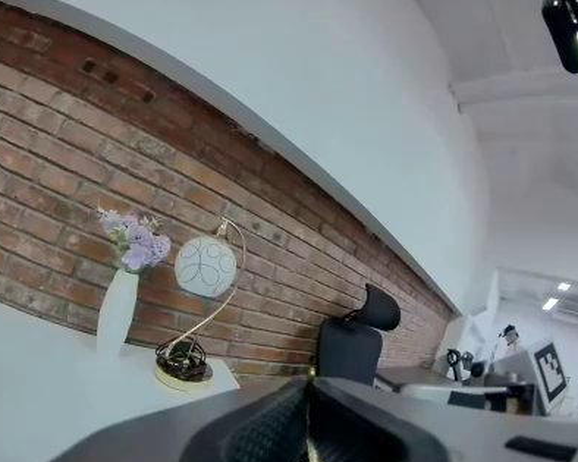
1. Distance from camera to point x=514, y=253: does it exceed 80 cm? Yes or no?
Yes.
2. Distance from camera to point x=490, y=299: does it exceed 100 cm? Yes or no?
Yes.
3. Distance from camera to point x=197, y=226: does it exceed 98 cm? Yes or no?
No.
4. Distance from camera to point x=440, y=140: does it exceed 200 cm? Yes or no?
No.
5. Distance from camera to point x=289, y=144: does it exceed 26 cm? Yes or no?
Yes.
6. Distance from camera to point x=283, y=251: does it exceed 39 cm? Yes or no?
Yes.
